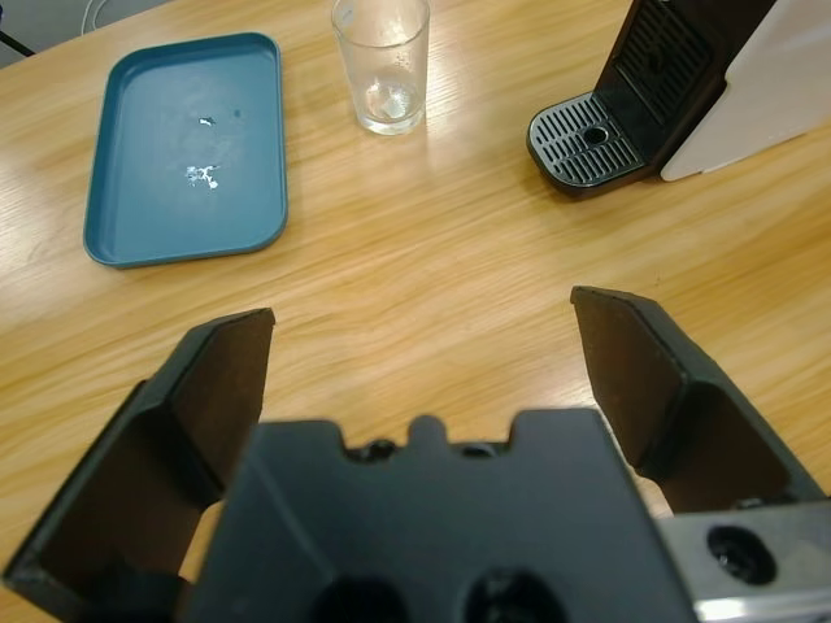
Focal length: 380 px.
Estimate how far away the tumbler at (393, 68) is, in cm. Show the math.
Real span ≈ 6.3 cm
Edges: (346, 68), (426, 68)
Span in the image = 426 - 346 = 80 px
Depth = focal length * real span / span in the image = 380 * 6.3 / 80 = 29.9 cm
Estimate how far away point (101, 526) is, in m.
0.061
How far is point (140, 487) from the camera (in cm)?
6.9
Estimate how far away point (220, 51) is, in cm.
37.7
